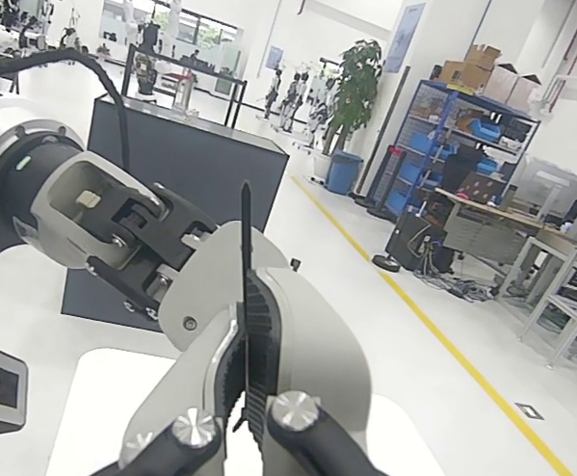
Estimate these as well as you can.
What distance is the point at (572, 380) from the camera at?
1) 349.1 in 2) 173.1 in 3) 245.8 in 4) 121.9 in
4
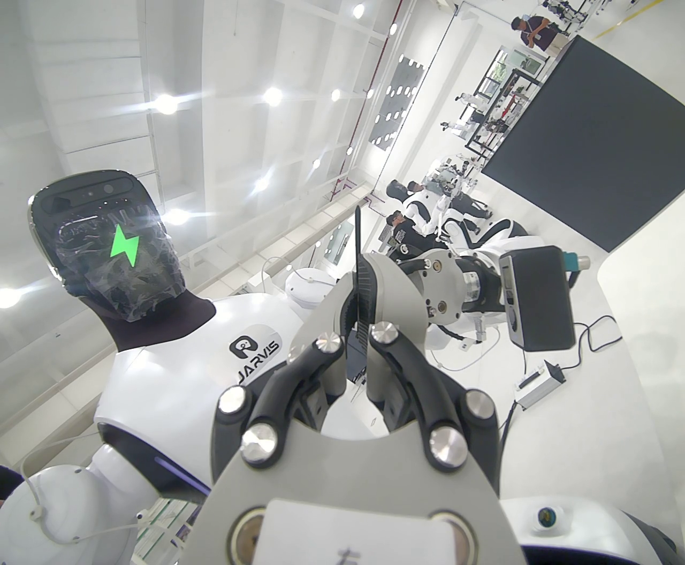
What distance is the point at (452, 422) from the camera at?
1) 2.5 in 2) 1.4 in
1
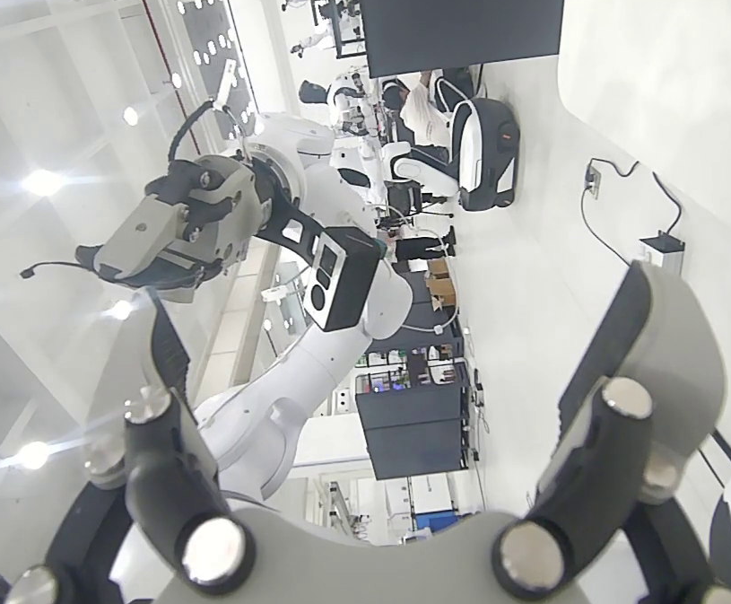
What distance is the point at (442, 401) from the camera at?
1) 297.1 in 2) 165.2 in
2
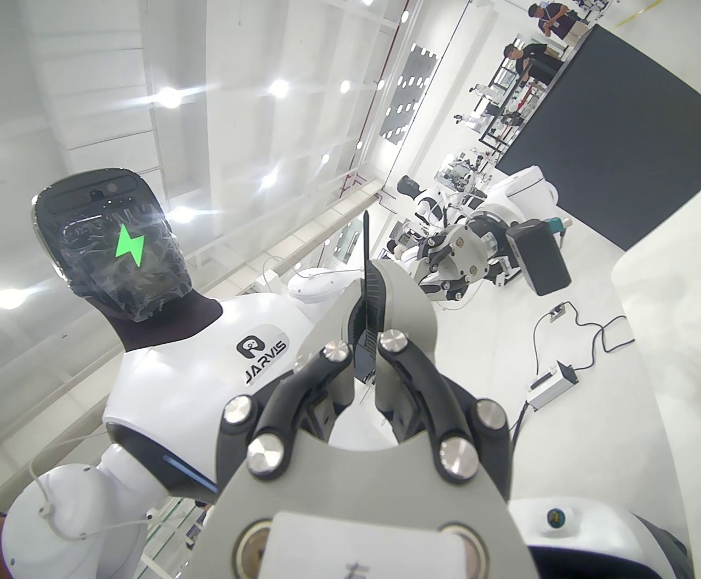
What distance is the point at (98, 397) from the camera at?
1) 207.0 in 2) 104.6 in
2
